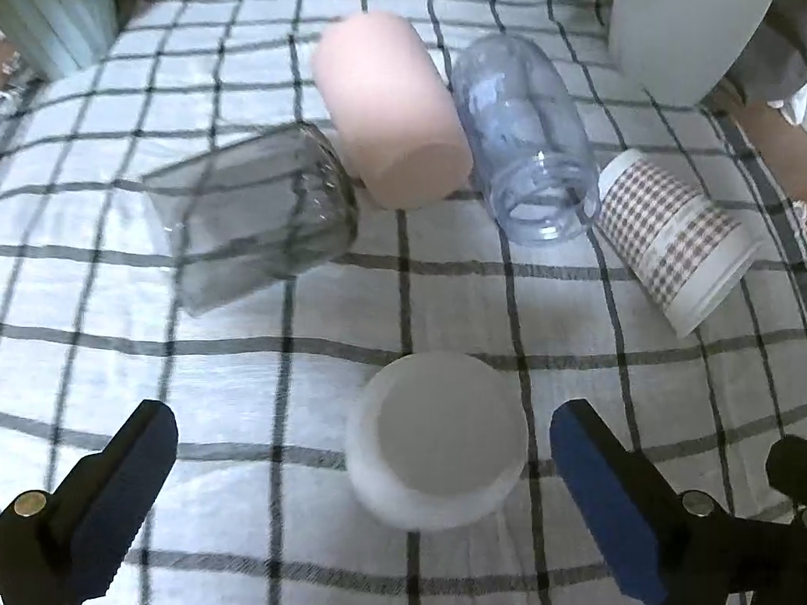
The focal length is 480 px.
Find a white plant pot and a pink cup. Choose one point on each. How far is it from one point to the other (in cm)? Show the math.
White plant pot: at (685, 11), depth ~ 26.2 cm
Pink cup: at (391, 107), depth ~ 23.1 cm
Gap across the image ~ 25.7 cm
Depth gap = 26.2 - 23.1 = 3.1 cm
Distance = sqrt(gap across the image**2 + depth gap**2) = sqrt(25.7**2 + 3.1**2) = 25.9 cm
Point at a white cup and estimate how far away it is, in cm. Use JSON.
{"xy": [436, 439], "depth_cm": 14.3}
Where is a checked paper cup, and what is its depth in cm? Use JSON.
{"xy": [676, 237], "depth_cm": 19.8}
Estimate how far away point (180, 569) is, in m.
0.168
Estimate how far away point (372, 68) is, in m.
0.242
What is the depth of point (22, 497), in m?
0.065
